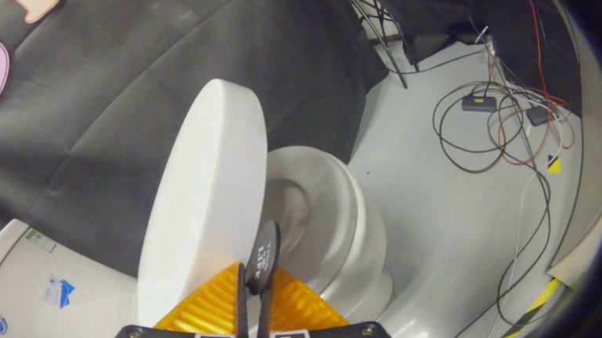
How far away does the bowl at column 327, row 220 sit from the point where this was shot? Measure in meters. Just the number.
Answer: 0.268
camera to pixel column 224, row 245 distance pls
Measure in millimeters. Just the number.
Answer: 128
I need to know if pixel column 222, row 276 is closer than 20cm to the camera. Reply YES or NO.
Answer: YES
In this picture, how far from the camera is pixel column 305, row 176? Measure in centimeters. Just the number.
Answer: 32.9
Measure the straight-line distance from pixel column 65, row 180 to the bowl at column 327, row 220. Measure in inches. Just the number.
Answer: 27.7
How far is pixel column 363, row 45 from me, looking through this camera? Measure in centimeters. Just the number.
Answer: 93.8
